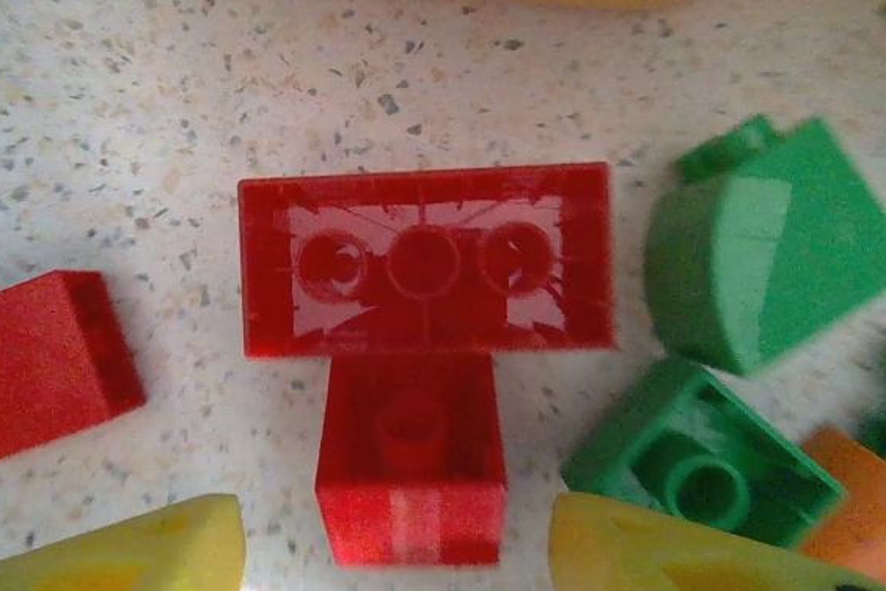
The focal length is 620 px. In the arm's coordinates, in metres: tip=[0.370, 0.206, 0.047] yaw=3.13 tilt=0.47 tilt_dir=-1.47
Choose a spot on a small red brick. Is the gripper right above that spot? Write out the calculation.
Small red brick: pixel (409, 462)
Spot straight below the gripper: (397, 505)
Error right in the image ≈ 0.002 m
Error up in the image ≈ 0.006 m
Image right, in the arm's axes = (cos(yaw), sin(yaw)) = (cos(3.13), sin(3.13)) = (-1.000, 0.012)
Image up, in the arm's axes = (-sin(yaw), cos(yaw)) = (-0.012, -1.000)
Move = error right × image right + error up × image up = 0.002 × (-1.000, 0.012) + 0.006 × (-0.012, -1.000) = (-0.002, -0.006) m
Goal = tip + move = (0.370, 0.206) + (-0.002, -0.006) = (0.368, 0.200) m
Distance to move = √((-0.002)² + (-0.006)²) = 0.006 m
Lined up (within 0.02 m)? 0.006 < 0.02, so yes
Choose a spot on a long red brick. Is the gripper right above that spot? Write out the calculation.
Long red brick: pixel (424, 266)
Spot straight below the gripper: (397, 505)
Error right in the image ≈ 0.005 m
Error up in the image ≈ 0.040 m
Image right, in the arm's axes = (cos(yaw), sin(yaw)) = (cos(3.13), sin(3.13)) = (-1.000, 0.012)
Image up, in the arm's axes = (-sin(yaw), cos(yaw)) = (-0.012, -1.000)
Move = error right × image right + error up × image up = 0.005 × (-1.000, 0.012) + 0.040 × (-0.012, -1.000) = (-0.005, -0.040) m
Goal = tip + move = (0.370, 0.206) + (-0.005, -0.040) = (0.365, 0.166) m
Distance to move = √((-0.005)² + (-0.040)²) = 0.040 m
Lined up (within 0.02 m)? 0.040 ≥ 0.02, so no
